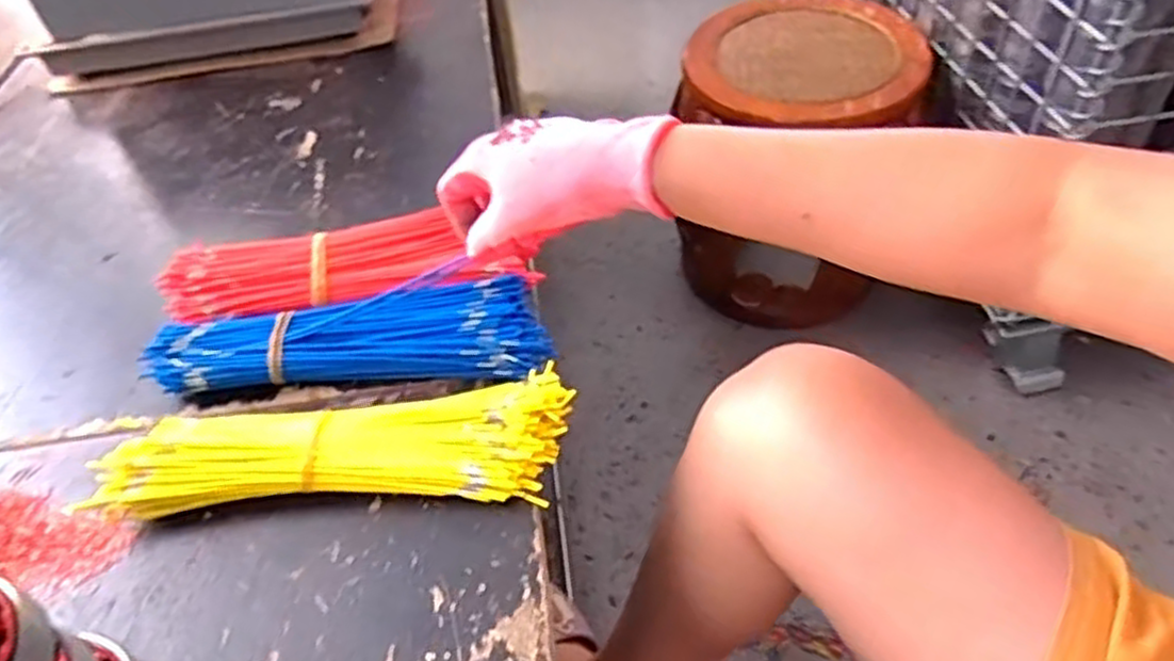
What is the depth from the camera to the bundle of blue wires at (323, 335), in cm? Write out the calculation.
Opposite edges: (142, 351), (545, 330)
Real size parallel to the image plane ≈ 26.6 cm
Apparent size = √((545 - 142)² + (351 - 330)²) = 404 px
Focal length ≈ 790 px
Depth = focal length · real size / apparent size = 790 · 26.6 / 404 = 52.0 cm
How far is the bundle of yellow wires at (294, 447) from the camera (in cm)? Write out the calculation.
Opposite edges: (89, 463), (560, 447)
Real size parallel to the image plane ≈ 27.5 cm
Apparent size = √((560 - 89)² + (463 - 447)²) = 471 px
Depth = focal length · real size / apparent size = 790 · 27.5 / 471 = 46.1 cm
